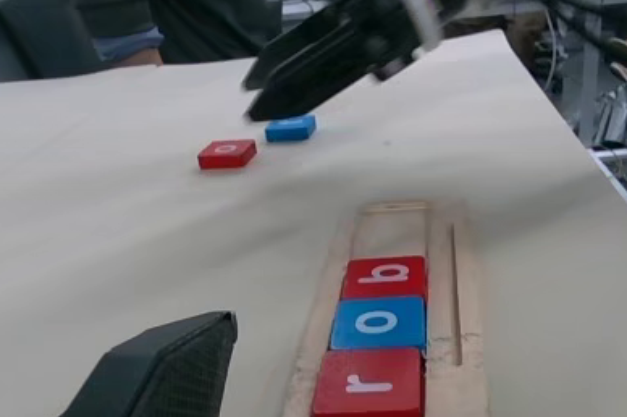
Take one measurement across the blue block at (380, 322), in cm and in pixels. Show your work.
Actual size ≈ 3.1 cm
Edge pixels: (333, 324), (423, 322)
Apparent size = sqrt((423 - 333)^2 + (324 - 322)^2) = 90 px
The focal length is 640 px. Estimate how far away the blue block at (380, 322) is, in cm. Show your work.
Distance = focal length * actual size / apparent size = 640 * 3.1 / 90 = 22.0 cm
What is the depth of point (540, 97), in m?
0.481
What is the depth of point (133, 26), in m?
0.956
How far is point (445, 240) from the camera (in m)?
0.281
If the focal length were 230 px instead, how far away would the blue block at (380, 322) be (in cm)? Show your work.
Distance = focal length * actual size / apparent size = 230 * 3.1 / 90 = 7.9 cm
